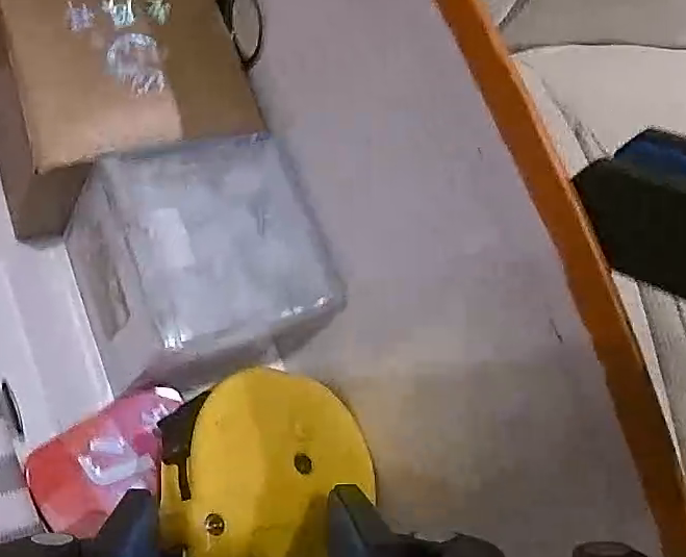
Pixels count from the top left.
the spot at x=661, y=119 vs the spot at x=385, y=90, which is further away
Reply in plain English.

It's the spot at x=661, y=119.

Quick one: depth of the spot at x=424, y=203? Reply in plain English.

Somewhere near 5.7 in.

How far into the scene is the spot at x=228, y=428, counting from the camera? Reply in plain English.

It's 5.5 in away.

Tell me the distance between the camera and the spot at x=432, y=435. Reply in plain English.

That's 6.1 in.

